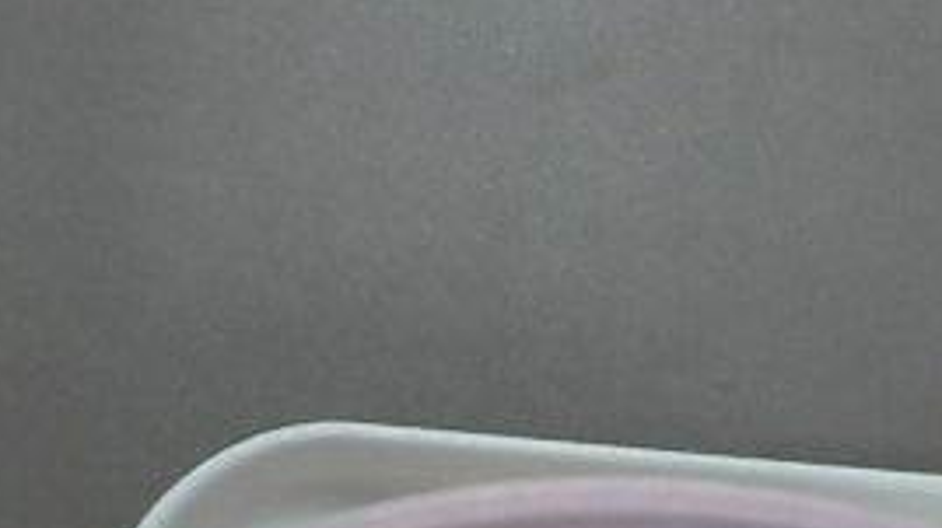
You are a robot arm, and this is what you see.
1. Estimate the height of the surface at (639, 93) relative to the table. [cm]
Its height is 0.0 cm.
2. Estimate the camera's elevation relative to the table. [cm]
The camera is at 25.3 cm.
